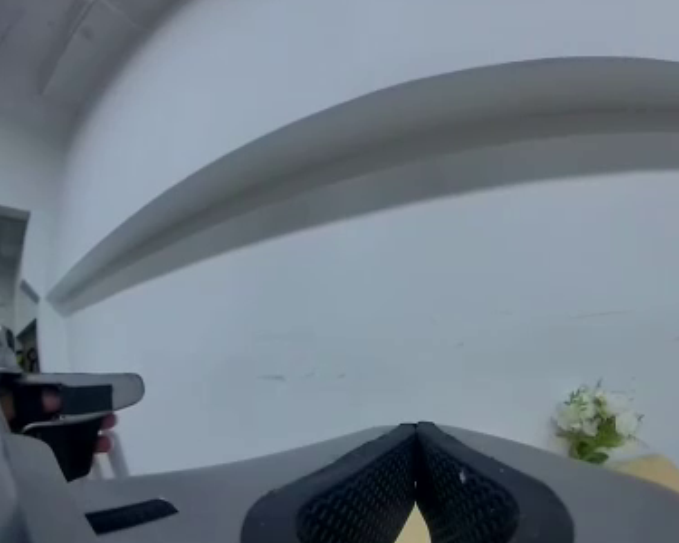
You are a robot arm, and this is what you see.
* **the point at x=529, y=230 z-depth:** 42cm
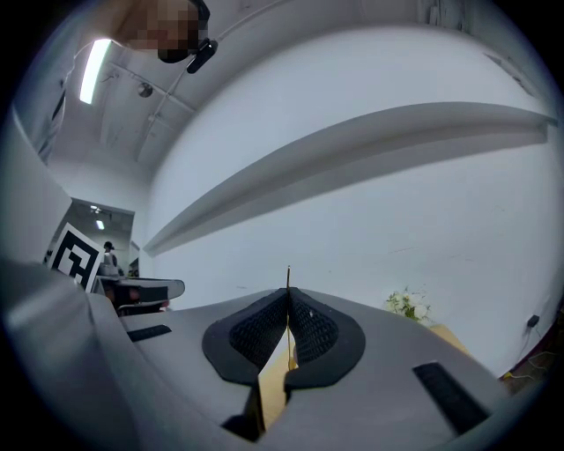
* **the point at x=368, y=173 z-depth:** 44cm
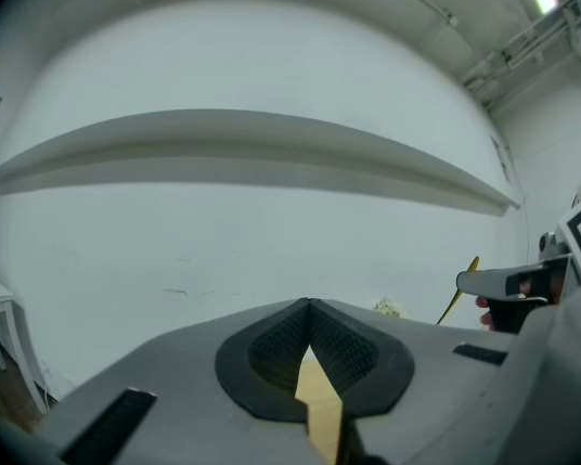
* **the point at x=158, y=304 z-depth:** 42cm
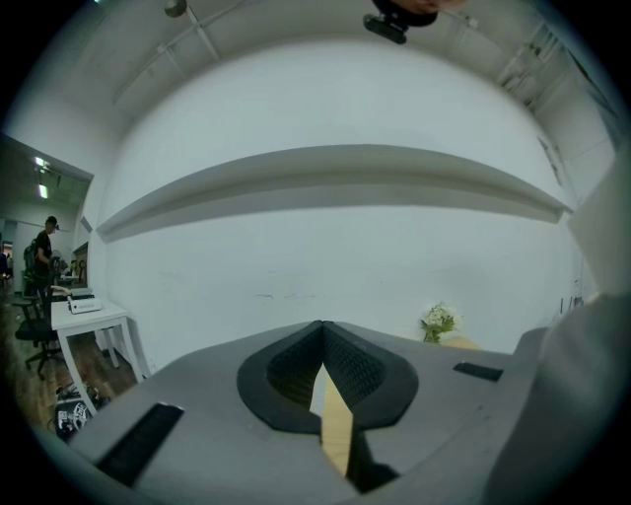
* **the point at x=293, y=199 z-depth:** 58cm
